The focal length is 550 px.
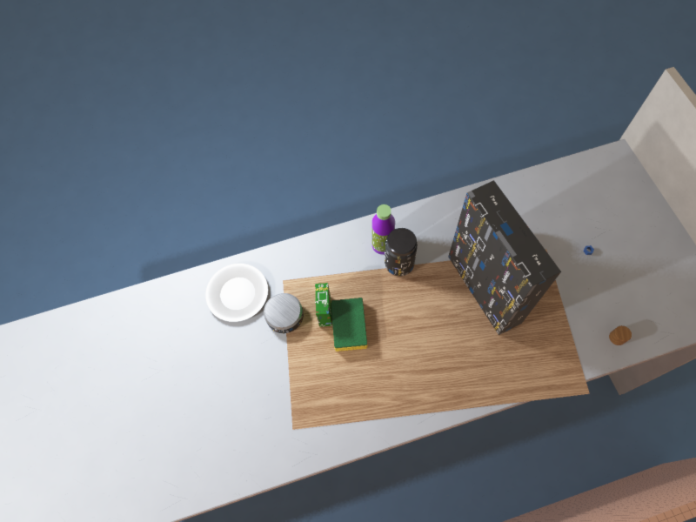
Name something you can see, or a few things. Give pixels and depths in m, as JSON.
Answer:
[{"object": "jar", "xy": [400, 251], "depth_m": 1.151}, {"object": "box", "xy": [500, 257], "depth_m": 1.005}, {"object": "sponge", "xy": [349, 324], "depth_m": 1.179}, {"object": "can", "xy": [284, 313], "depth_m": 1.192}]

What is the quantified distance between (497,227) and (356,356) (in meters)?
0.414

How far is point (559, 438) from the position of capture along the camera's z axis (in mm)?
1754

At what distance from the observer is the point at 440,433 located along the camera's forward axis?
1.775 metres

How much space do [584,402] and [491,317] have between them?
2.788ft

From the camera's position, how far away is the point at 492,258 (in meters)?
1.040

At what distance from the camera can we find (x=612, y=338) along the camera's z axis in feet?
3.817

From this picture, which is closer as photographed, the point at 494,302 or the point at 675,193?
the point at 494,302

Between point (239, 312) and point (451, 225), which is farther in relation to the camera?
point (451, 225)

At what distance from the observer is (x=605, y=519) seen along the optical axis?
982 millimetres

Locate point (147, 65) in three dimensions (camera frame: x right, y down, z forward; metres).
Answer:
(-0.921, -0.897, 2.513)

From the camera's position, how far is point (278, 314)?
119.1 cm

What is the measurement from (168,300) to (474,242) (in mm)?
696

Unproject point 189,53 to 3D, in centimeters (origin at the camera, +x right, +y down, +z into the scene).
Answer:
(-73.5, -96.1, 253.5)

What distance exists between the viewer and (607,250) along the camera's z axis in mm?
1263

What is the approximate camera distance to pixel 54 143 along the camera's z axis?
2343 mm

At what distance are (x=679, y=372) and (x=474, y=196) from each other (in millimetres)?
1289

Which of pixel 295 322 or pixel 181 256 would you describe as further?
pixel 181 256
